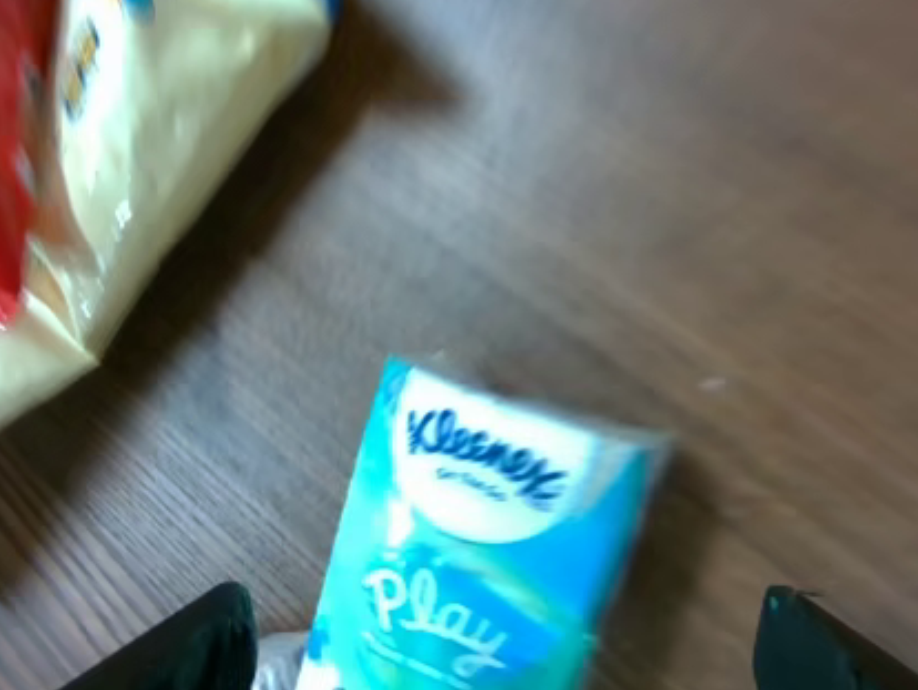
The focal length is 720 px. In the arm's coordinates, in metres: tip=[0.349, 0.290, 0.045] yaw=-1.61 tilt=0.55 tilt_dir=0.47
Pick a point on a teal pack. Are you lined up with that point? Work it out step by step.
Teal pack: pixel (500, 486)
Where the gripper would land: (550, 570)
Gap right in the picture ≈ -0.009 m
Gap up in the picture ≈ 0.014 m
Picture right, in the arm's axes = (cos(yaw), sin(yaw)) = (cos(-1.61), sin(-1.61)) = (-0.039, -0.999)
Picture up, in the arm's axes = (-sin(yaw), cos(yaw)) = (0.999, -0.039)
Move = gap right × picture right + gap up × picture up = -0.009 × (-0.039, -0.999) + 0.014 × (0.999, -0.039) = (0.014, 0.008) m
New position = tip + move = (0.349, 0.290) + (0.014, 0.008) = (0.363, 0.298) m
Distance to move = √(0.014² + 0.008²) = 0.016 m
Lined up (within 0.02 m)? 0.016 < 0.02, so yes
